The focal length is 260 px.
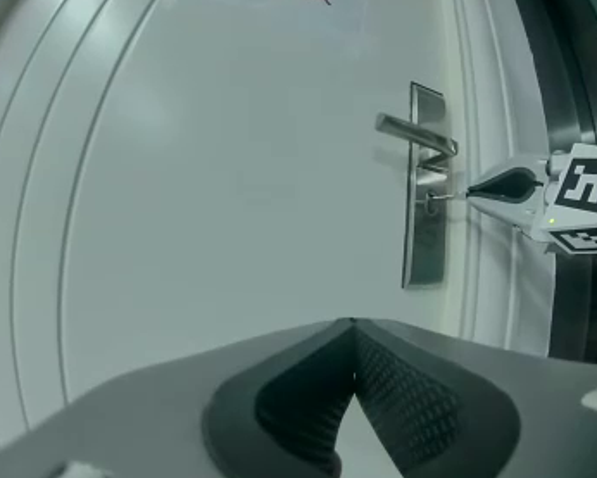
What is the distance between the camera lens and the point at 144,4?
0.277 meters

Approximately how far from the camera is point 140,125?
29.1 centimetres

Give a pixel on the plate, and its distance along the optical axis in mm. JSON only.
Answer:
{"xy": [423, 230], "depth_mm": 353}

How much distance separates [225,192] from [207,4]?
0.290 m

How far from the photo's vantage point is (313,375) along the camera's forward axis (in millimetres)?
87

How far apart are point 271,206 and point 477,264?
0.314 m

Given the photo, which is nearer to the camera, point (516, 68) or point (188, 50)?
point (188, 50)

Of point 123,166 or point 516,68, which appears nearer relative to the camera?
point 123,166

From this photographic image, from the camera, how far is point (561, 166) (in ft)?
0.536

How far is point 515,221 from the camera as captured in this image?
22.5 centimetres

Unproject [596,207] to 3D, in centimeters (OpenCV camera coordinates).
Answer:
(23.5, -1.3, 12.4)

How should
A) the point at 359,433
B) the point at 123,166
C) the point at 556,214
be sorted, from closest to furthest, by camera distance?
the point at 556,214 < the point at 123,166 < the point at 359,433

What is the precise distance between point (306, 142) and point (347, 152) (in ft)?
0.195

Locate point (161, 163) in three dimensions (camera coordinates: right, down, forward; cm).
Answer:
(-16.8, -8.5, 29.8)

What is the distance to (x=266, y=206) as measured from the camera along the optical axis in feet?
1.056

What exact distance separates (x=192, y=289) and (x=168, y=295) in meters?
0.030

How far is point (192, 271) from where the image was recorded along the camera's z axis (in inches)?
12.20

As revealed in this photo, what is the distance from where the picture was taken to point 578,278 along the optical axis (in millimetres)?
338
